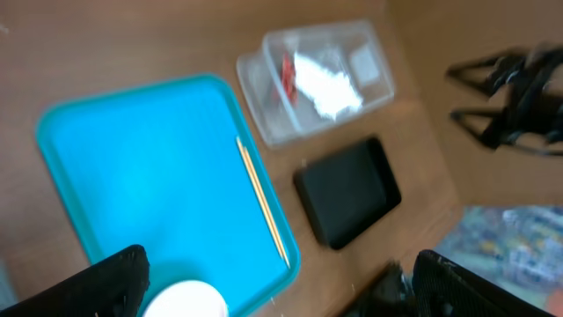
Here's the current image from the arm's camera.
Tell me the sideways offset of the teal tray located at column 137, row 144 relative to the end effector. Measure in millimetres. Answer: 226mm left
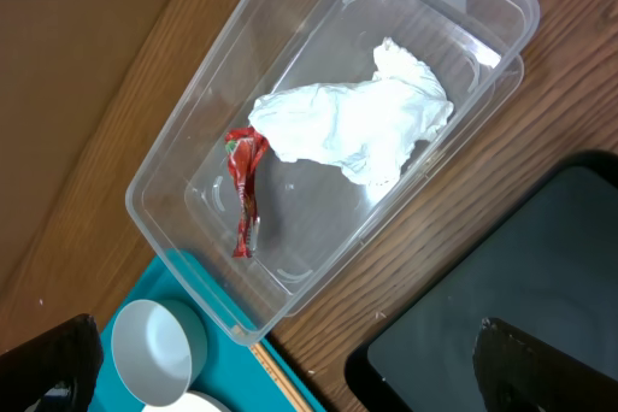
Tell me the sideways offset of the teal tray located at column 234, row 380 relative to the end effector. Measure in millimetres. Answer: 60mm left
